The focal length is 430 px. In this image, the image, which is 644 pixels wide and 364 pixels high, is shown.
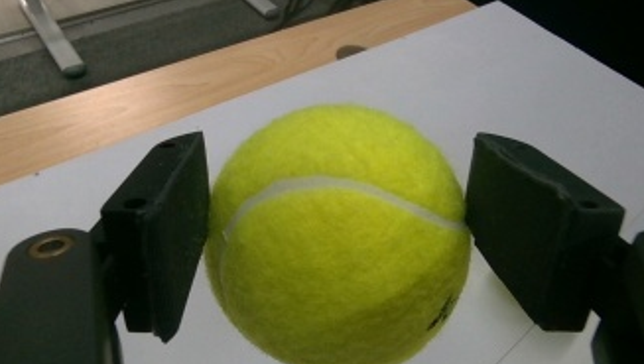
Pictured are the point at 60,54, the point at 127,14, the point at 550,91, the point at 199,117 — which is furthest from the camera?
the point at 127,14

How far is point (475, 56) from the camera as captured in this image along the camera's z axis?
51.0cm

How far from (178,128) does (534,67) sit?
41.0cm

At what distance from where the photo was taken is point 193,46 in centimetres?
160.3

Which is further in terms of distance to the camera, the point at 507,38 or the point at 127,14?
the point at 127,14

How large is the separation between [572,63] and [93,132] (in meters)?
0.540

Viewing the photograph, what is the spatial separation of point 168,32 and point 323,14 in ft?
2.136

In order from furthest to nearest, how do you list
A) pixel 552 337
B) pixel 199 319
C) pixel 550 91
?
pixel 550 91, pixel 552 337, pixel 199 319

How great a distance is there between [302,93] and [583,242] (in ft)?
1.209

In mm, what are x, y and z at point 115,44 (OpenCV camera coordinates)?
(-751, -499, 1545)

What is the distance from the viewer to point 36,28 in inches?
58.39

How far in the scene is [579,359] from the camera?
0.280m

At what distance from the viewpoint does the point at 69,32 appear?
155.0 centimetres

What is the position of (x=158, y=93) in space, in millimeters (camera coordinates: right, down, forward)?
(-162, -88, 423)

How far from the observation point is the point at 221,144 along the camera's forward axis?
14.10 inches

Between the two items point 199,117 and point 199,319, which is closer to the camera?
point 199,319

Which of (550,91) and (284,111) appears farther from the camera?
(550,91)

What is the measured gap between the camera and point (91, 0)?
5.597 ft

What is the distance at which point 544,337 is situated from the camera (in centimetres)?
28.7

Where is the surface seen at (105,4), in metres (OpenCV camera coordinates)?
(-0.867, -0.707, 1.706)

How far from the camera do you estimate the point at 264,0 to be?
184.8 cm

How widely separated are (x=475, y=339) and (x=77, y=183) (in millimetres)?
303

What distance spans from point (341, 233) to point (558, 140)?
0.426 m
